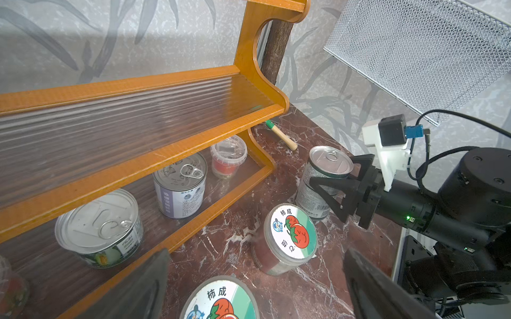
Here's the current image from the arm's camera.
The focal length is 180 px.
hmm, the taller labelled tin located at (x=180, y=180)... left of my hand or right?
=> Left
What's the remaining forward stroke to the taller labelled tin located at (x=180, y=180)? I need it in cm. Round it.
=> Around 15 cm
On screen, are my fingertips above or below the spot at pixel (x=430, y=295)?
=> Above
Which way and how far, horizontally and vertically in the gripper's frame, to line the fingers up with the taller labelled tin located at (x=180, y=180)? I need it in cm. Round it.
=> Left 10 cm / down 5 cm
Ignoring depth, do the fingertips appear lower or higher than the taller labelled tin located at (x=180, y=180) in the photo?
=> Lower
